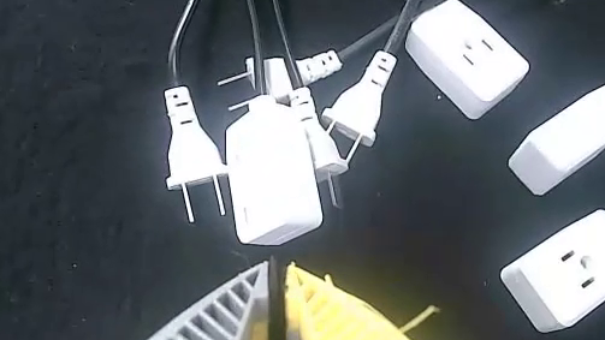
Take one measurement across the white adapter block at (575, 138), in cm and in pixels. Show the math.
Actual span ≈ 2.1 cm
Opposite edges: (558, 115), (590, 158)
Apparent span = √((590 - 558)² + (158 - 115)²) = 54 px
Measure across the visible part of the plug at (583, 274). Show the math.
Actual span ≈ 2.9 cm
Opposite edges: (556, 234), (602, 302)
Apparent span = √((602 - 556)² + (302 - 234)²) = 82 px
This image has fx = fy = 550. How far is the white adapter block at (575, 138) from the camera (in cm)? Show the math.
Distance = focal length × actual span / apparent span = 550 × 2.1 / 54 = 21.4 cm
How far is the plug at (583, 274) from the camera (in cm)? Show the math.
Distance = focal length × actual span / apparent span = 550 × 2.9 / 82 = 19.5 cm
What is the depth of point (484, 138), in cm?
23.8
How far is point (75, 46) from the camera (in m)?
0.23
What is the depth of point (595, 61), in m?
0.26
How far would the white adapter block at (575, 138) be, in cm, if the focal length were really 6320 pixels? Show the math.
Distance = focal length × actual span / apparent span = 6320 × 2.1 / 54 = 245.8 cm
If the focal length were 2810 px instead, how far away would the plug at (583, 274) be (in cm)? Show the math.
Distance = focal length × actual span / apparent span = 2810 × 2.9 / 82 = 99.4 cm
